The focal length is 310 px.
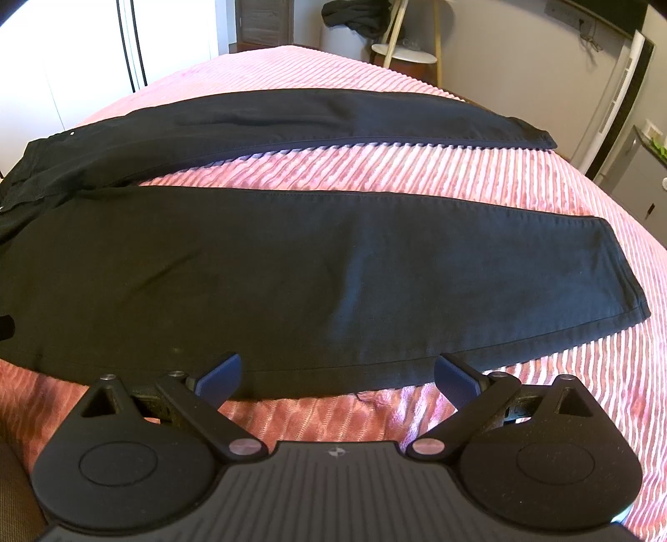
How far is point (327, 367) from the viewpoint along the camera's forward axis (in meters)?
0.202

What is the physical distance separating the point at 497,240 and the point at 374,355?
166mm

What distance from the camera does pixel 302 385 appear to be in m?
0.195

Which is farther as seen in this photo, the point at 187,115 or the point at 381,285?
the point at 187,115

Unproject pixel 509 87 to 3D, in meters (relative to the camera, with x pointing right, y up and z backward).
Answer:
(0.920, 1.088, -1.253)

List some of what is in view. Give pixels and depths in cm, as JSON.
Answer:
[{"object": "pink bedspread", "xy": [417, 175], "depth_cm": 30.6}, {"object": "small round side table", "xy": [404, 52], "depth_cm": 135.3}]

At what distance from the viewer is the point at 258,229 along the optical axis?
0.257 meters

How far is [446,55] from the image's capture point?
4.422 ft

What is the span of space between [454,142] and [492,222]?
0.140m

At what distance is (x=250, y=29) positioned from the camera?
1.957 metres

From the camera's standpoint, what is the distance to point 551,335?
8.69 inches

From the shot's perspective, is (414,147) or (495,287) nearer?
(495,287)

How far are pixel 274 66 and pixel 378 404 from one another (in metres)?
0.620

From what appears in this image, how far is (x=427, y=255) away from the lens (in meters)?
0.257

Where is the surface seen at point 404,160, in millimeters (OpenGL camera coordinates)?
(72, 140, -319)

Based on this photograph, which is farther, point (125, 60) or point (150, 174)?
point (125, 60)

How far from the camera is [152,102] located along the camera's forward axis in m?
0.417

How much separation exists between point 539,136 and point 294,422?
51.4 cm
